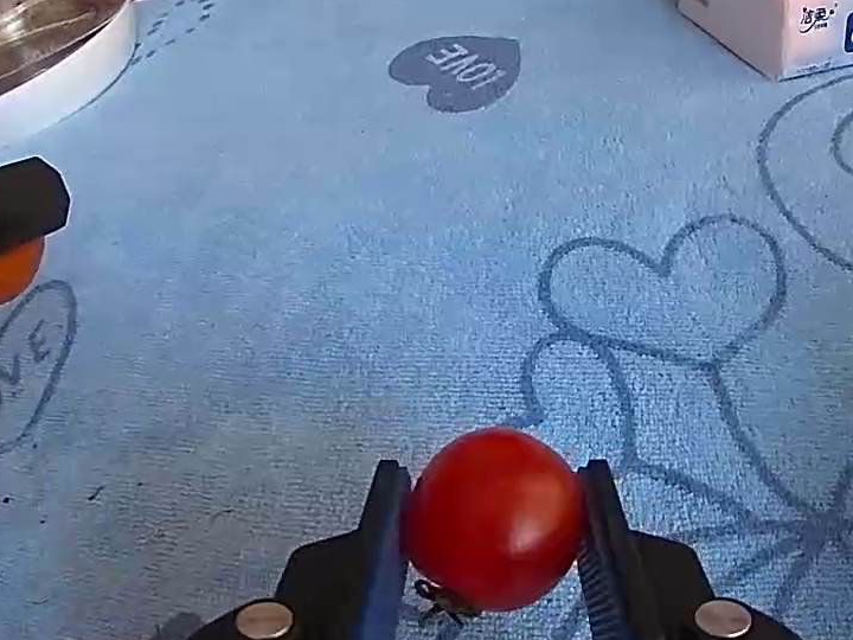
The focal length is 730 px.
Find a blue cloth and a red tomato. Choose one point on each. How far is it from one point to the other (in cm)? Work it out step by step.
Blue cloth: pixel (385, 212), depth ~ 24.9 cm
Red tomato: pixel (496, 517), depth ~ 10.4 cm
Gap in the image plane ~ 7.2 cm
Depth gap = 24.9 - 10.4 = 14.5 cm
Total distance = sqrt(gap in the image plane**2 + depth gap**2) = sqrt(7.2**2 + 14.5**2) = 16.2 cm
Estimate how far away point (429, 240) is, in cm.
23.6
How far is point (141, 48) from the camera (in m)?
0.390
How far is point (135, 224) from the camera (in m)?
0.258
